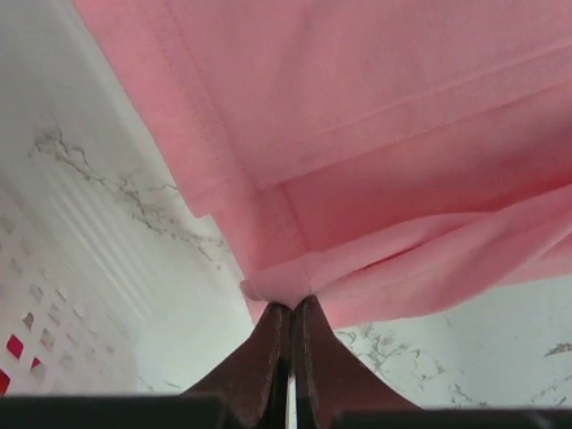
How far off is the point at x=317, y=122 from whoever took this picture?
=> roughly 0.167 m
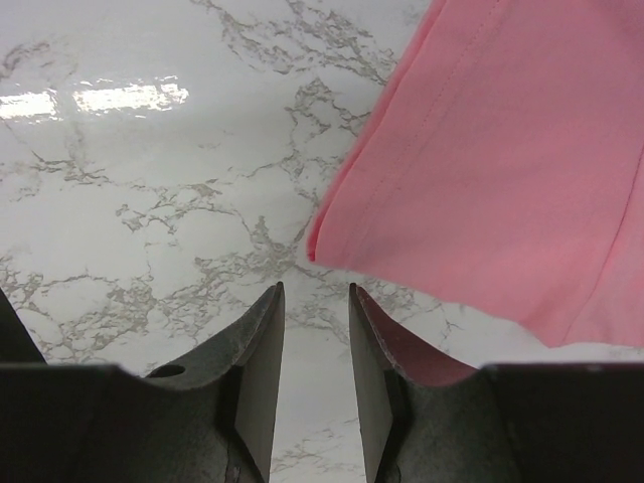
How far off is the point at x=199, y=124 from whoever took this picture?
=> roughly 0.146 m
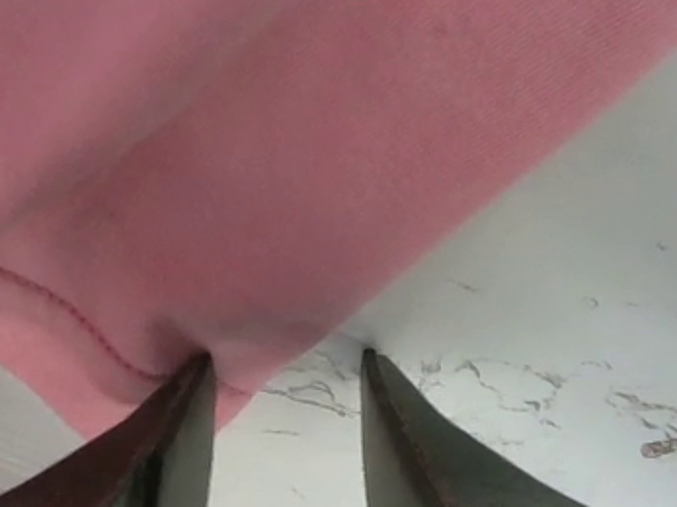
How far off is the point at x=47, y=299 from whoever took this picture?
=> roughly 0.136 m
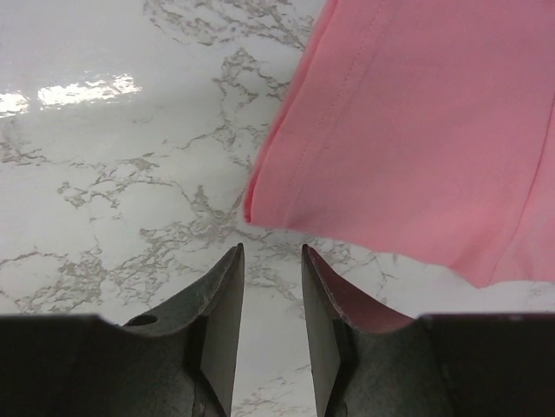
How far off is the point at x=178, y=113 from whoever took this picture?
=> roughly 0.135 m
